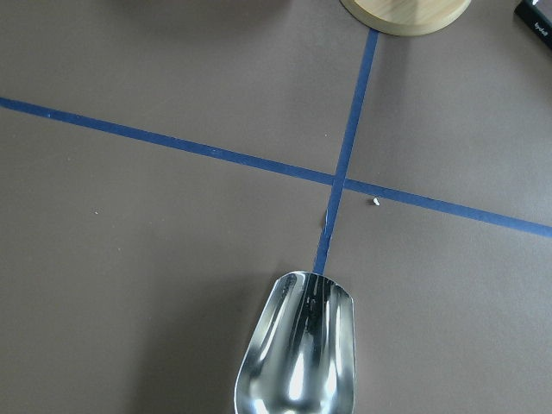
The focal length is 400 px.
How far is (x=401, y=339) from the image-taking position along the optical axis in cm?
36.2

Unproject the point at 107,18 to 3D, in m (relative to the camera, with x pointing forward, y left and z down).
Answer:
(0.398, 0.170, -0.187)

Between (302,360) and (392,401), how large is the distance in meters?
0.10

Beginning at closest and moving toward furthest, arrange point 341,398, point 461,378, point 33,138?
point 341,398 → point 461,378 → point 33,138

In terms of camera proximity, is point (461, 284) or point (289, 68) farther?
point (289, 68)

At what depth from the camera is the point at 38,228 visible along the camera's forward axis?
14.66 inches

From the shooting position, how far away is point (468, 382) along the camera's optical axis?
358 mm

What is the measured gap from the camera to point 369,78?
0.39m

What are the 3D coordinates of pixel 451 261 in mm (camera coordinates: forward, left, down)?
(370, -162, 52)

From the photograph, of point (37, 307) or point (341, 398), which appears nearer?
point (341, 398)

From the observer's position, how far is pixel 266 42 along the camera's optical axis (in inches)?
15.57

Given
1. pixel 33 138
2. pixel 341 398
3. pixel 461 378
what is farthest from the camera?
pixel 33 138

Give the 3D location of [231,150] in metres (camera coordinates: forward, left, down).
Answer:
(0.382, 0.044, -0.053)

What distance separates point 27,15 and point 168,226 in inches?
10.22

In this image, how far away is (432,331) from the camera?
0.36 metres

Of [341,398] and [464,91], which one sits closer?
[341,398]

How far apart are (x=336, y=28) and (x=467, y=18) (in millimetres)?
132

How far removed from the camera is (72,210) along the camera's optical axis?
0.37 m

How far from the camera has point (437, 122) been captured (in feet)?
1.27

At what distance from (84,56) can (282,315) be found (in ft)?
1.03

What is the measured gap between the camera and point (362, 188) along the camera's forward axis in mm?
378

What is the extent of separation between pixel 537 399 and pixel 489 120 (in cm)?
26.1

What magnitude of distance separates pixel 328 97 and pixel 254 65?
7.9 cm
